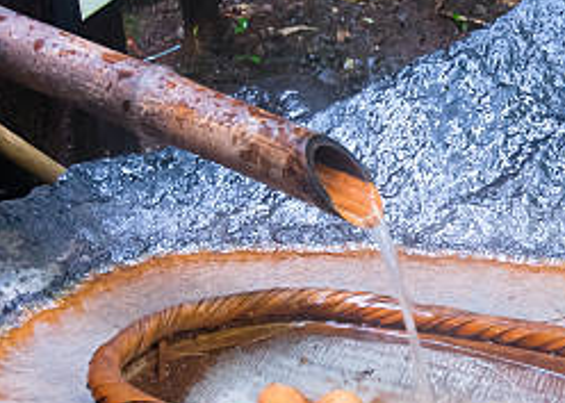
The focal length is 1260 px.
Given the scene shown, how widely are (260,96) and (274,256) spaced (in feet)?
1.97

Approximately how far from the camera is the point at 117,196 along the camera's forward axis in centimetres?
283

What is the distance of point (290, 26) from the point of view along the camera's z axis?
5018mm

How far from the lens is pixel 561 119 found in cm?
283

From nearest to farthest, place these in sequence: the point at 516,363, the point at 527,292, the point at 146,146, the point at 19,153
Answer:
the point at 516,363 → the point at 527,292 → the point at 19,153 → the point at 146,146

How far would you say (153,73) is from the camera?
2.22 m

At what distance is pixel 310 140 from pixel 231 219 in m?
0.84

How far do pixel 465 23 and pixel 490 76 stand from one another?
203 cm

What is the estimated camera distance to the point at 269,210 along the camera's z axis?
2821 mm

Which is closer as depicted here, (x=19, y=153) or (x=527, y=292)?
(x=527, y=292)

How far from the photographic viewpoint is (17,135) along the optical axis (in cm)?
326

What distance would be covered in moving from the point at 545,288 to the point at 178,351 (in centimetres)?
81

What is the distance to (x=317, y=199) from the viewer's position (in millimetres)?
2018

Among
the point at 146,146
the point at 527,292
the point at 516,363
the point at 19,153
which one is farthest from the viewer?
the point at 146,146

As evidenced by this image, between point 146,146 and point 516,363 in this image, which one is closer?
point 516,363

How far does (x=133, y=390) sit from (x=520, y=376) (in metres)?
0.67

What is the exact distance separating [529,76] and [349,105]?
431 millimetres

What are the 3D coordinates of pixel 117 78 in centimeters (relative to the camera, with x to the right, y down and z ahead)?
(-28, -21, 225)

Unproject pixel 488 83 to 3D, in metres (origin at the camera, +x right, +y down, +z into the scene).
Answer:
(0.48, -0.28, 2.93)

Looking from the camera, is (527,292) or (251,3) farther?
(251,3)

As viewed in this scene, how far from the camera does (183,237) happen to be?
2.77 m

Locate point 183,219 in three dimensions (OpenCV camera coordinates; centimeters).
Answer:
(-22, 4, 281)

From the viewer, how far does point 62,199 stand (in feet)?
9.16
